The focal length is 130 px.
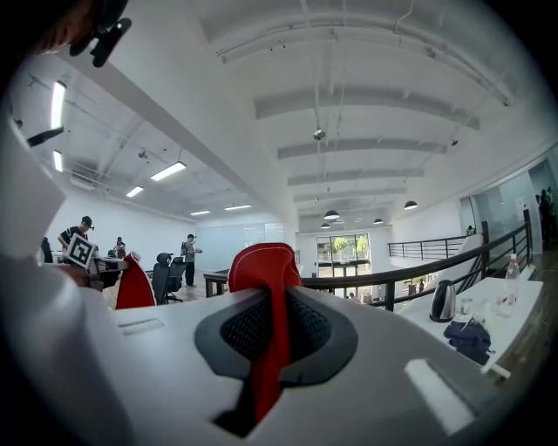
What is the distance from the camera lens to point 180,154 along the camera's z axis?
257.7 centimetres

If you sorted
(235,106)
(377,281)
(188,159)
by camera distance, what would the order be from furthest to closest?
1. (188,159)
2. (235,106)
3. (377,281)

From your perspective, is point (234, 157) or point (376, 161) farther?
point (376, 161)

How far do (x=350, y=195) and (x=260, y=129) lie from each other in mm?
4564

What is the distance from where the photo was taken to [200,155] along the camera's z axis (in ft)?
3.723

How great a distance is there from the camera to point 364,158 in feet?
11.115

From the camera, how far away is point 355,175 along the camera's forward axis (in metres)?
4.176

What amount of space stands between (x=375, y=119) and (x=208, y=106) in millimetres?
3147

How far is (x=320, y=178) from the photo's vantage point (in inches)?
176.98

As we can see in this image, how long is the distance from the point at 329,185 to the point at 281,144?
8.799ft

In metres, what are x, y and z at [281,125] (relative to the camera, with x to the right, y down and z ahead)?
(0.004, -2.054, 2.469)

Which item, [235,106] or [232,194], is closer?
[235,106]

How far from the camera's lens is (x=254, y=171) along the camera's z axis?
2.095m

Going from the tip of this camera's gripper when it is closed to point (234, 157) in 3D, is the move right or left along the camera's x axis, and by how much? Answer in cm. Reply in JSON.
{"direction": "left", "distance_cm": 58.0}

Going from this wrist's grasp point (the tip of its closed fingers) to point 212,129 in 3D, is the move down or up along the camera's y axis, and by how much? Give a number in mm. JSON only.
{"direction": "up", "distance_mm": 986}

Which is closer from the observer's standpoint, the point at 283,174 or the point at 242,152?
the point at 242,152

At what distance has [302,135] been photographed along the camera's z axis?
2.757m

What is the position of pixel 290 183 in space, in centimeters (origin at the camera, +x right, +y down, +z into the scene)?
(36.1, -140.1, 473.2)

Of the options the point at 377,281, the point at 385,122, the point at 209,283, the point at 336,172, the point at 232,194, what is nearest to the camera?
the point at 377,281

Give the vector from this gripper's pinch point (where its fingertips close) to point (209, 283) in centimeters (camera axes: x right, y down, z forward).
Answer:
(-67.4, 54.2, 99.6)

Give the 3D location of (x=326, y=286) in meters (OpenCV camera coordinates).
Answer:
(0.319, 0.455, 0.844)

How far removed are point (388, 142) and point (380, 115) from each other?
3.408ft

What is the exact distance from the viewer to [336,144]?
280.2 cm

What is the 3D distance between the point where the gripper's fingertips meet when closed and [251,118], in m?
2.670

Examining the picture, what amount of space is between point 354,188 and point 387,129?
3005mm

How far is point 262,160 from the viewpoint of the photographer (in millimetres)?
2538

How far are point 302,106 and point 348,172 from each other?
3.183 m
